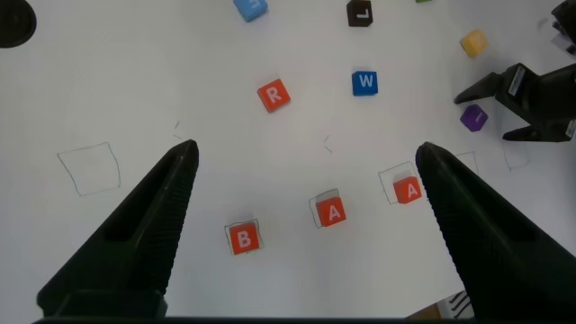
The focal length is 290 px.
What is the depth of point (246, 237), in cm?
33.2
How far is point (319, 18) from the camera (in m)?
0.384
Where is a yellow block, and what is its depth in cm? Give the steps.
Pixel: (474, 42)
Edges: (464, 50), (485, 36)
Size in pixels = √((485 − 464)² + (50 − 36)²) = 25 px
Physical size ≈ 3.7 cm
Distance from the camera = focal length × physical size / size in pixels = 290 × 3.7 / 25 = 42.9 cm
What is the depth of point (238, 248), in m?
0.330
